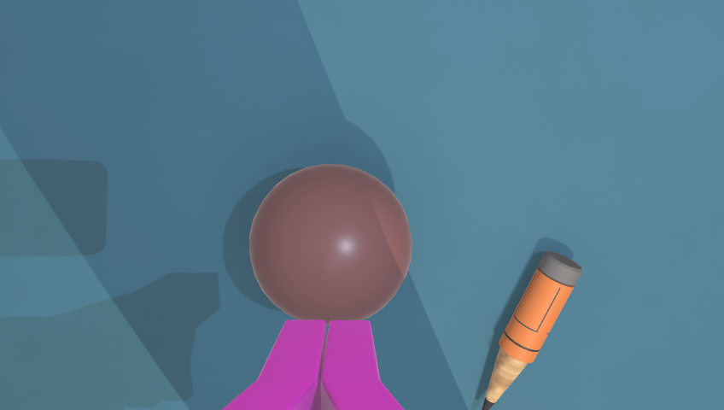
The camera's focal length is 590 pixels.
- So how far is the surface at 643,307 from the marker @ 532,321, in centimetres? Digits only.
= 6.0
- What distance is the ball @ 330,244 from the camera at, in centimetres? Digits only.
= 21.2
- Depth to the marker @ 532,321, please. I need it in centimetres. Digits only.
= 27.0
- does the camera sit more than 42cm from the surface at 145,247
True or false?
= False
